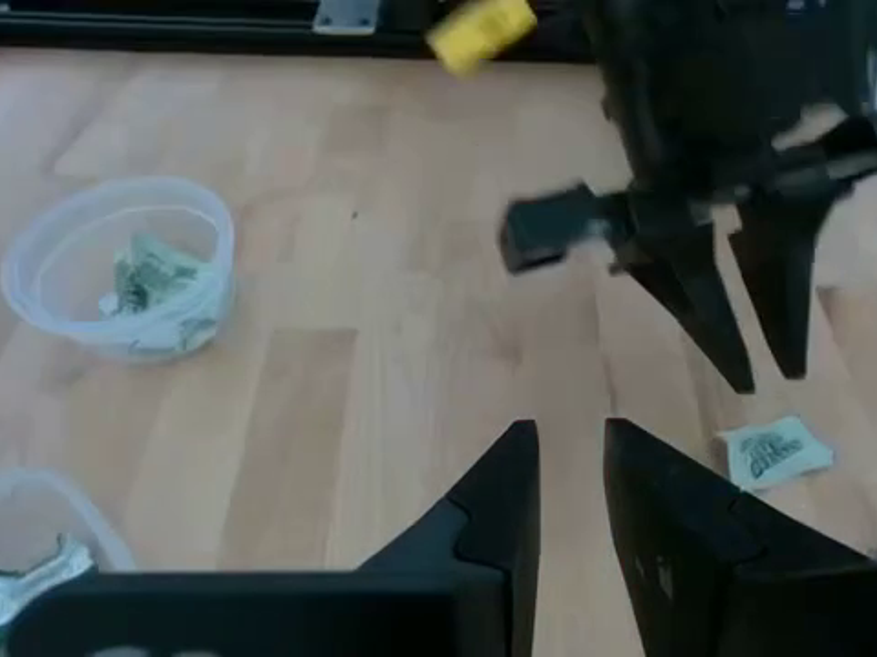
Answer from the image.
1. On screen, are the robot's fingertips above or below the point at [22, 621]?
above
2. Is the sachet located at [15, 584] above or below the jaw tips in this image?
below
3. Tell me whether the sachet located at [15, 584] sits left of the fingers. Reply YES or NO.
YES
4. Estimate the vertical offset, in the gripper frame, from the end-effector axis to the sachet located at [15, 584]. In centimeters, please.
down 12.9 cm
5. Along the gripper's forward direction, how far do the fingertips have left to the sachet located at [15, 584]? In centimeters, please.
9.9 cm
